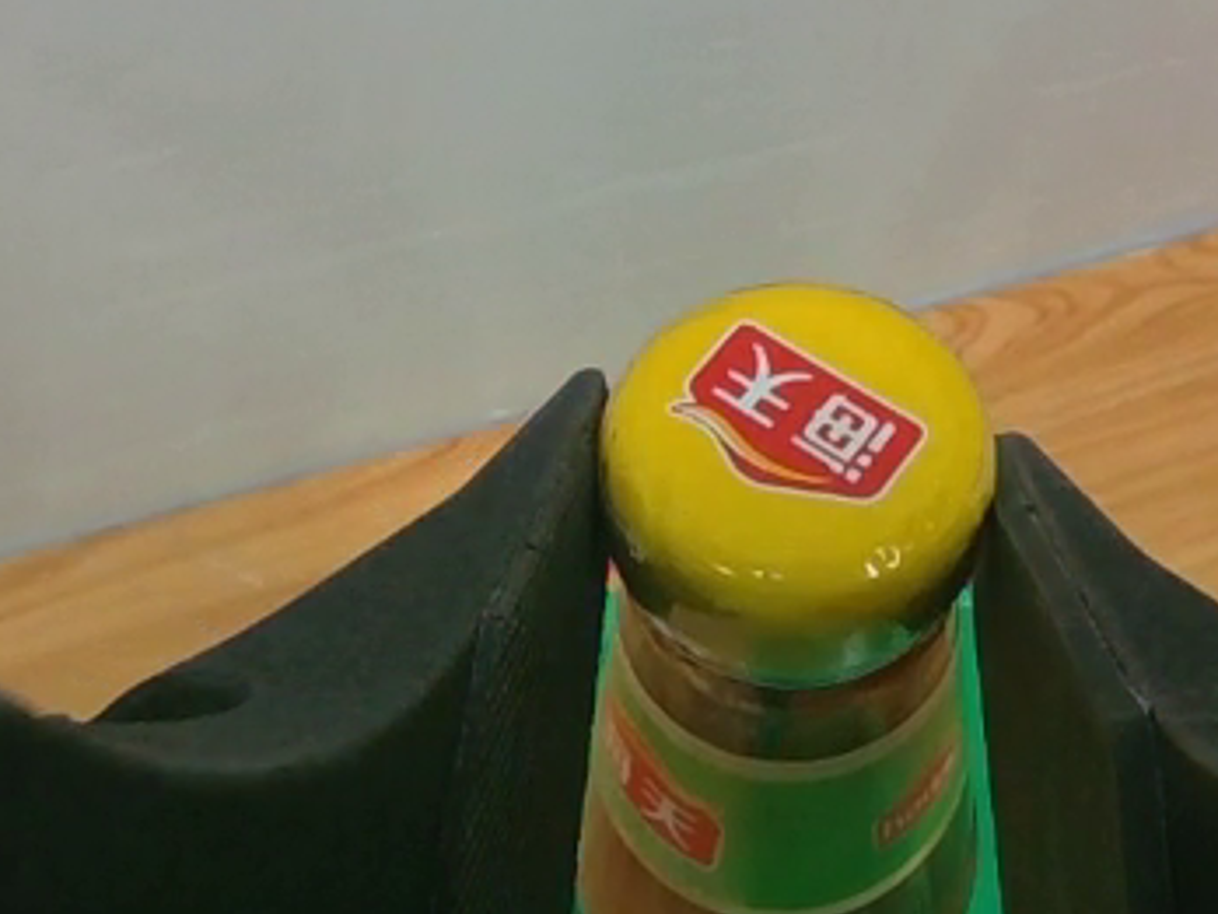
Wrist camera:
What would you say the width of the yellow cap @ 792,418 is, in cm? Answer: about 3.2 centimeters
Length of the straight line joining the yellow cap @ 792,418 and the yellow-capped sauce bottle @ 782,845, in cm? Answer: about 5.2 centimeters
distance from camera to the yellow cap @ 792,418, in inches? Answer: about 4.8 inches
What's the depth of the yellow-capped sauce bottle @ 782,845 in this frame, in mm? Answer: about 149 millimeters
